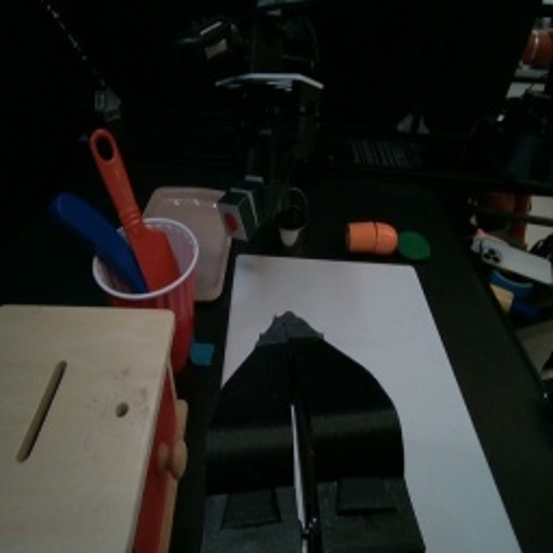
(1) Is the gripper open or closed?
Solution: The gripper looks closed, with its two jaws almost touching.
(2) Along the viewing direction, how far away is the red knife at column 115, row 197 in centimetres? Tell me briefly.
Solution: The red knife at column 115, row 197 has a depth from the camera of 31.9 cm.
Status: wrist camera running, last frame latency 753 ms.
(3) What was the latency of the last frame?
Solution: 753 ms
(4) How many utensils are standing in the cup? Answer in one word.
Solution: Two
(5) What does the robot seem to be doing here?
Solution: Handling small tabletop objects
